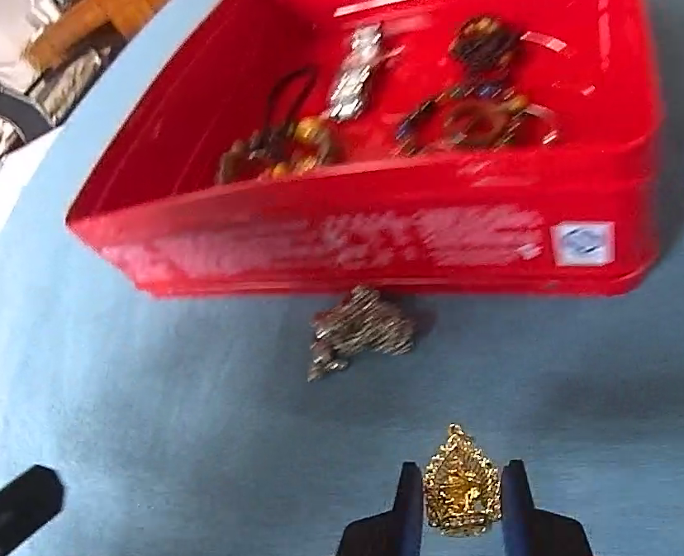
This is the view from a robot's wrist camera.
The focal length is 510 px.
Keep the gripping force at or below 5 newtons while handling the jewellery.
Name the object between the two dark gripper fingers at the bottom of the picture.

An ornate gold pendant

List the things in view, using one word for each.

Container, pendant, chain, bracelets, gripper, sticker, table

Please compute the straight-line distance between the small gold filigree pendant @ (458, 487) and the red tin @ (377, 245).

88 mm.

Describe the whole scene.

A red container holding several bracelets and other jewellery sits on a blue surface. In front of it lie a bunched silvery chain and an ornate gold pendant, with the dark fingers of a gripper on either side of the pendant.

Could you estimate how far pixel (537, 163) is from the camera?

119 mm.

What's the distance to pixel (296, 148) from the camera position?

263 mm.

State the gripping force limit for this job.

The gripping force limit is 5 newtons.

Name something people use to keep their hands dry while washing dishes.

Rubber gloves

